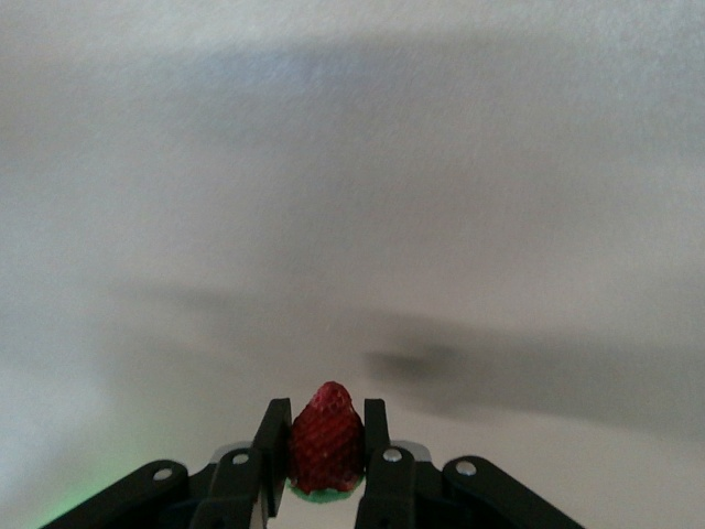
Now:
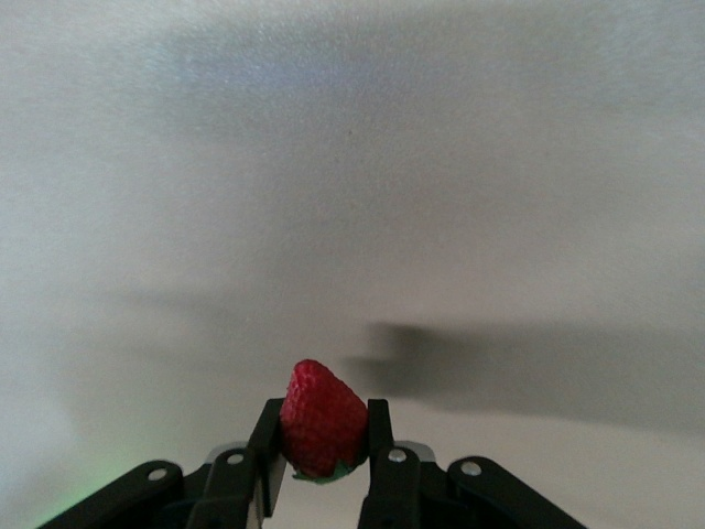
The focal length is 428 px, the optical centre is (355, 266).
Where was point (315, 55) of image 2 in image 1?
[448, 80]
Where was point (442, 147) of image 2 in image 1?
[561, 175]
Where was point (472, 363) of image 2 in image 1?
[555, 383]
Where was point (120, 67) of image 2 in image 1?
[243, 76]
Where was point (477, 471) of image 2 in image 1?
on the gripper
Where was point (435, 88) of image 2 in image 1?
[565, 120]
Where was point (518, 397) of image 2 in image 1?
[598, 420]
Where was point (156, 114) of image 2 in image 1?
[272, 122]
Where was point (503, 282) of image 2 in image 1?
[602, 308]
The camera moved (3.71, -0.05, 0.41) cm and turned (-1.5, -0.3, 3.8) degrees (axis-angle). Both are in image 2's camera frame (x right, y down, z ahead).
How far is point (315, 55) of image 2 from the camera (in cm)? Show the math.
Match in image 1: (448, 80)
Lens distortion: small
Without the rotation = (448, 80) rotated by (1.5, 0.3, -3.8) degrees = (438, 60)
Disparity in x = 438 - 315 = 123 px
Pixels from centre = 438 - 355 = 83 px
Depth = (focal length · move right - pixels from centre · move ahead) / disparity = (428 · 3.71 - 83 · 0.41) / 123 = (1587.88 - 34.03) / 123 = 1553.85 / 123 = 12.6 cm
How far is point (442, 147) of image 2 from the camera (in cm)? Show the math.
Match in image 1: (561, 175)
Lens distortion: small
Without the rotation = (561, 175) rotated by (1.5, 0.3, -3.8) degrees = (558, 149)
Disparity in x = 558 - 442 = 116 px
Pixels from centre = 558 - 355 = 203 px
Depth = (focal length · move right - pixels from centre · move ahead) / disparity = (428 · 3.71 - 203 · 0.41) / 116 = (1587.88 - 83.23) / 116 = 1504.65 / 116 = 13.0 cm
